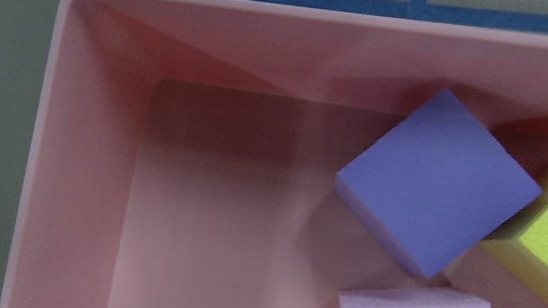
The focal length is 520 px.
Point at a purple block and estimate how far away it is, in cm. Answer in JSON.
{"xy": [436, 184], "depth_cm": 23.7}
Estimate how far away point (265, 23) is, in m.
0.222
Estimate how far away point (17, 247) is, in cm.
22.6
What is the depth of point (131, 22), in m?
0.250
